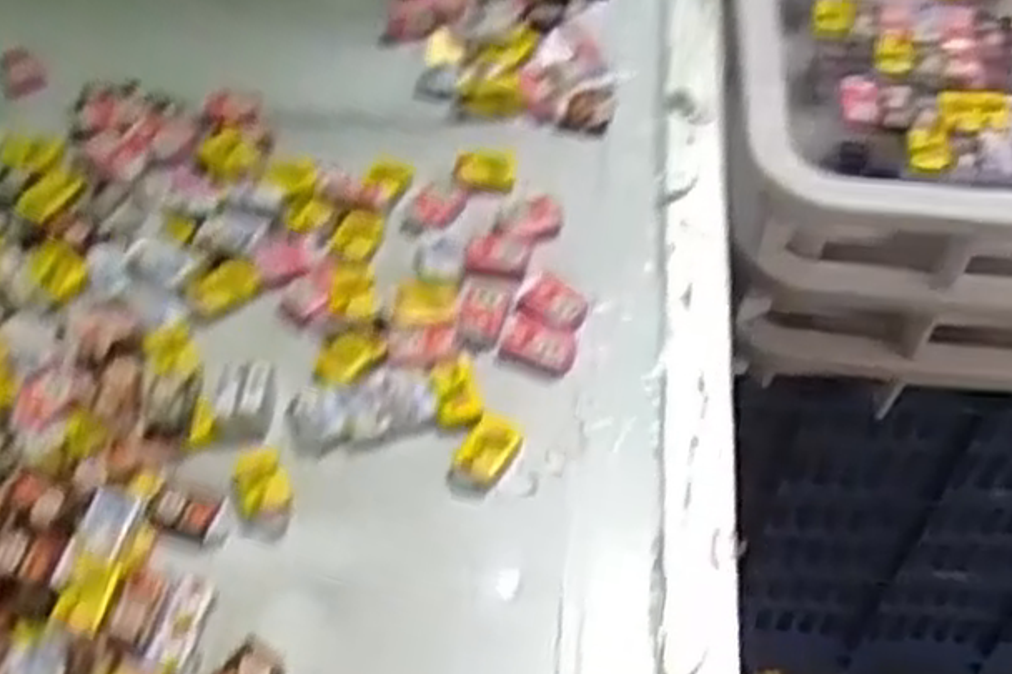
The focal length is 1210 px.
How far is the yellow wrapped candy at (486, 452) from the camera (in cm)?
43.5
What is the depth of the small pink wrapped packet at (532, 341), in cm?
46.1
